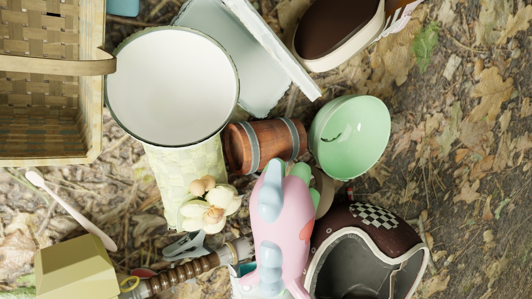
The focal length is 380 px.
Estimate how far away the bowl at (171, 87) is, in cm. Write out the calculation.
Edge pixels: (104, 87), (238, 87)
Real size ≈ 16.4 cm
Size in pixels = 238 - 104 = 134 px
Depth = focal length × real size / size in pixels = 380 × 16.4 / 134 = 46.5 cm
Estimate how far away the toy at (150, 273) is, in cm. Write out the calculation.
Edge pixels: (130, 272), (196, 283)
Real size ≈ 11.1 cm
Size in pixels = √((196 - 130)² + (283 - 272)²) = 67 px
Depth = focal length × real size / size in pixels = 380 × 11.1 / 67 = 63.0 cm
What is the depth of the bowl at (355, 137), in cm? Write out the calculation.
Edge pixels: (349, 94), (349, 179)
Real size ≈ 14.7 cm
Size in pixels = 179 - 94 = 85 px
Depth = focal length × real size / size in pixels = 380 × 14.7 / 85 = 65.7 cm
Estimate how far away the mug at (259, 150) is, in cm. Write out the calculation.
Edge pixels: (223, 150), (307, 138)
Real size ≈ 13.4 cm
Size in pixels = √((307 - 223)² + (150 - 138)²) = 85 px
Depth = focal length × real size / size in pixels = 380 × 13.4 / 85 = 59.9 cm
